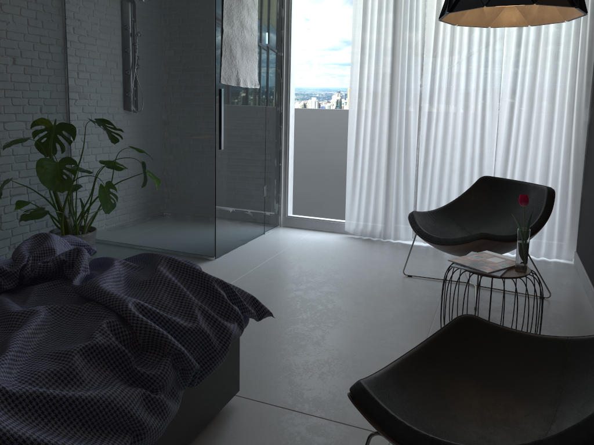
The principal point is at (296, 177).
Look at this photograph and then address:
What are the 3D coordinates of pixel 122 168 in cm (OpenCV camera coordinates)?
(-127, -6, 374)

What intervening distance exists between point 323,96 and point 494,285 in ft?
7.25

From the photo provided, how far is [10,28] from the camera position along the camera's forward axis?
3.68 m

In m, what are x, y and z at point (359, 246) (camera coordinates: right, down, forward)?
(0.52, 0.58, 4.29)

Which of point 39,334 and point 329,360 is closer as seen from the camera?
point 39,334

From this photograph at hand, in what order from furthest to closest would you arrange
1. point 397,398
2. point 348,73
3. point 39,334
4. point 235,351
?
point 348,73
point 235,351
point 397,398
point 39,334

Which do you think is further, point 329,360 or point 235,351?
point 329,360

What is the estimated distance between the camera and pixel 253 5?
4087mm

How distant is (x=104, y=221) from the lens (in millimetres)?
4212

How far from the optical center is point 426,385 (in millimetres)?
1574

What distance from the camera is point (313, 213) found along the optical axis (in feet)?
15.9

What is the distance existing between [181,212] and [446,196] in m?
2.16

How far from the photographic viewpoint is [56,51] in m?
4.07

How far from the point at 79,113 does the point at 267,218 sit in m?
1.82

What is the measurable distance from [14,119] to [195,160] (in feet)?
4.44

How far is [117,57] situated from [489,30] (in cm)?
287

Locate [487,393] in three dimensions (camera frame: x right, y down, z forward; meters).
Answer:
(0.58, 0.66, 1.57)

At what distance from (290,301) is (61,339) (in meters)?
1.85

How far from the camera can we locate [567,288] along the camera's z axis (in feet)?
11.1

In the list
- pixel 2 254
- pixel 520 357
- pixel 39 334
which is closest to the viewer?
pixel 39 334

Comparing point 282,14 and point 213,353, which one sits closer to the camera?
point 213,353

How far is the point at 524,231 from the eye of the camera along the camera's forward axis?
2283 millimetres

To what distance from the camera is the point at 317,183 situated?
4.81m
